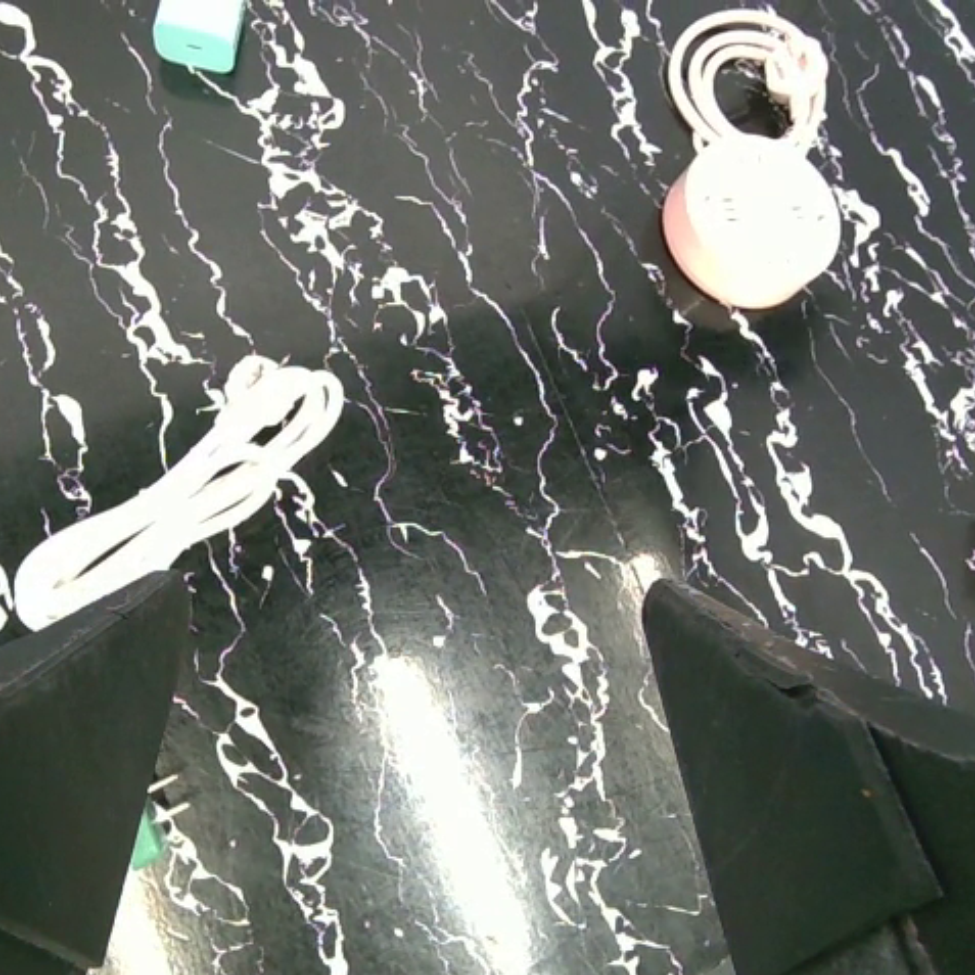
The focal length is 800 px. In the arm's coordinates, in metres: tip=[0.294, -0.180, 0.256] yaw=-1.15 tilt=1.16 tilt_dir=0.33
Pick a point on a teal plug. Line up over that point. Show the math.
Teal plug: pixel (195, 31)
Where the gripper would land: (318, 677)
Error right in the image ≈ -0.084 m
Error up in the image ≈ 0.334 m
Image right, in the arm's axes = (cos(yaw), sin(yaw)) = (cos(-1.15), sin(-1.15)) = (0.408, -0.913)
Image up, in the arm's axes = (-sin(yaw), cos(yaw)) = (0.913, 0.408)
Move = error right × image right + error up × image up = -0.084 × (0.408, -0.913) + 0.334 × (0.913, 0.408) = (0.271, 0.213) m
New position = tip + move = (0.294, -0.180) + (0.271, 0.213) = (0.565, 0.033) m
Length of the move = √(0.271² + 0.213²) = 0.345 m
Lined up already (within 0.02 m)? 0.345 ≥ 0.02, so no
